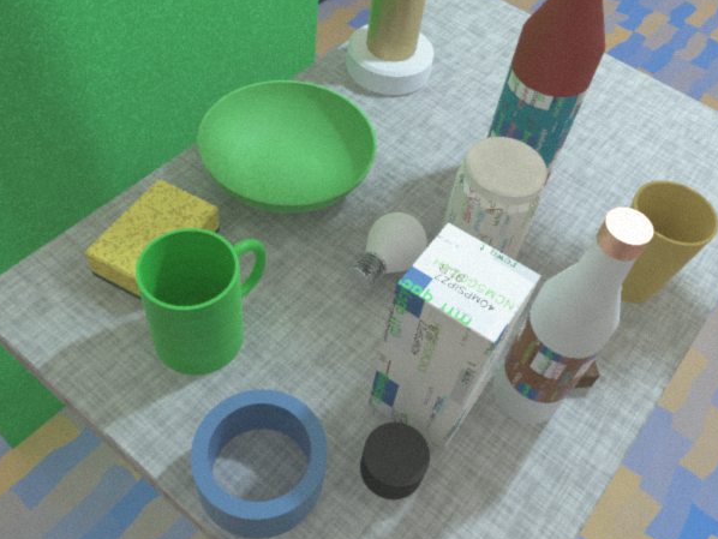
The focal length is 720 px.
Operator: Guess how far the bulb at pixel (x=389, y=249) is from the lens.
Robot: ~656 millimeters
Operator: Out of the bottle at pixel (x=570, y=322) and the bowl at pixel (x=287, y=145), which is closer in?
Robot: the bottle
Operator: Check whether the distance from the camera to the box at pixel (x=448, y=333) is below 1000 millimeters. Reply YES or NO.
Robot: YES
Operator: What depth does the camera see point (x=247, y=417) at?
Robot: ~566 millimeters
